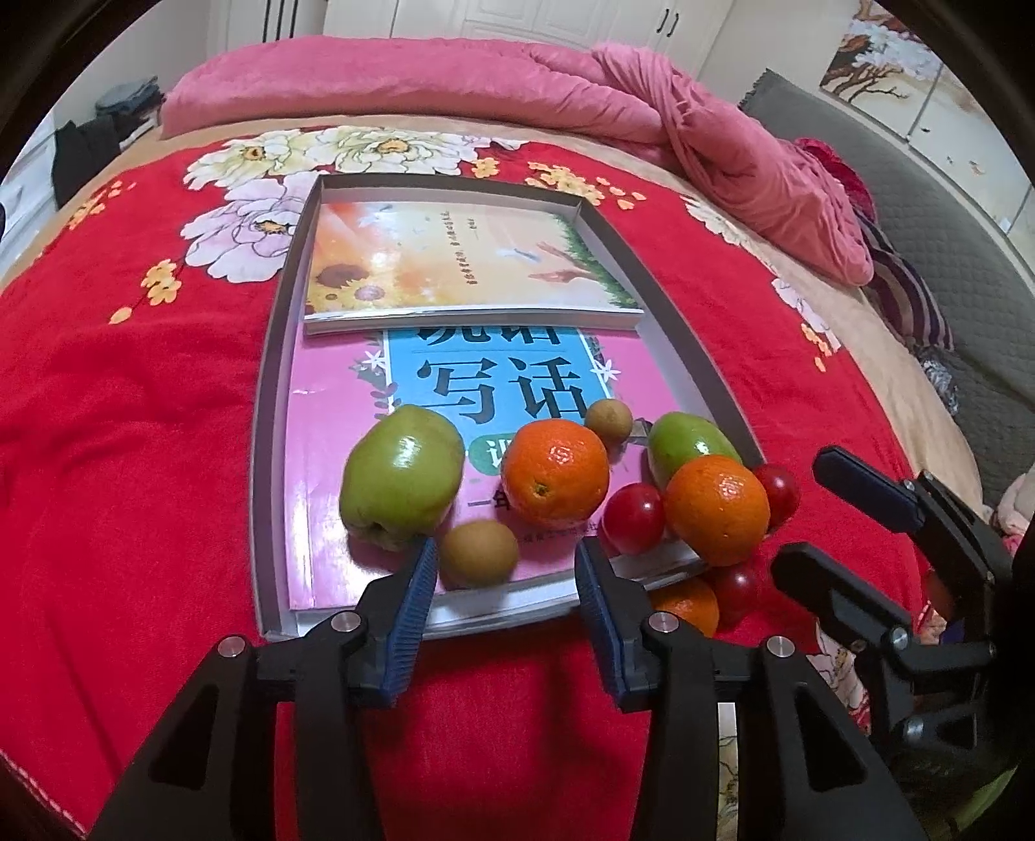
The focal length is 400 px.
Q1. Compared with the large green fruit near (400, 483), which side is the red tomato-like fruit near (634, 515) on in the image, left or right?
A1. right

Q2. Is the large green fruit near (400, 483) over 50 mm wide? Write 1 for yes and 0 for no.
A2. 0

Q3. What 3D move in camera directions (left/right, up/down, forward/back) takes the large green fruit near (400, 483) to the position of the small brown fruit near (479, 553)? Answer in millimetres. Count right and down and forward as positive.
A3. (+24, +22, +2)

